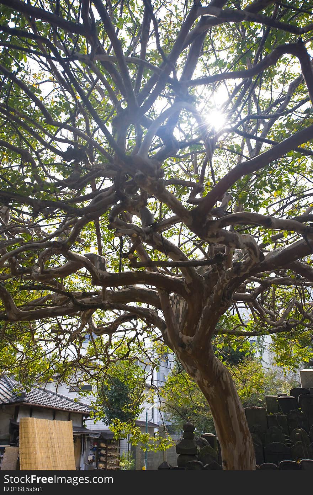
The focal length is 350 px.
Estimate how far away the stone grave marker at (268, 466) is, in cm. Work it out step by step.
Edges: (259, 466), (278, 467)
Physical span parallel to the image plane: about 31.3 cm
Apparent span = sqrt((278 - 259)^2 + (467 - 466)^2) = 19 px
Depth = focal length * physical span / apparent span = 350 * 31.3 / 19 = 576.6 cm
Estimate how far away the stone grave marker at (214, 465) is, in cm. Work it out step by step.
Edges: (203, 467), (222, 467)
Physical span parallel to the image plane: about 31.8 cm
Apparent span = 222 - 203 = 19 px
Depth = focal length * physical span / apparent span = 350 * 31.8 / 19 = 585.8 cm
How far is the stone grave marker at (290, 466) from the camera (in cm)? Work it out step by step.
Edges: (278, 465), (300, 465)
Physical span parallel to the image plane: about 34.9 cm
Apparent span = 300 - 278 = 22 px
Depth = focal length * physical span / apparent span = 350 * 34.9 / 22 = 555.2 cm
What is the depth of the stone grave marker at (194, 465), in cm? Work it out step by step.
Edges: (185, 466), (203, 467)
Physical span parallel to the image plane: about 33.0 cm
Apparent span = sqrt((203 - 185)^2 + (467 - 466)^2) = 18 px
Depth = focal length * physical span / apparent span = 350 * 33.0 / 18 = 641.7 cm
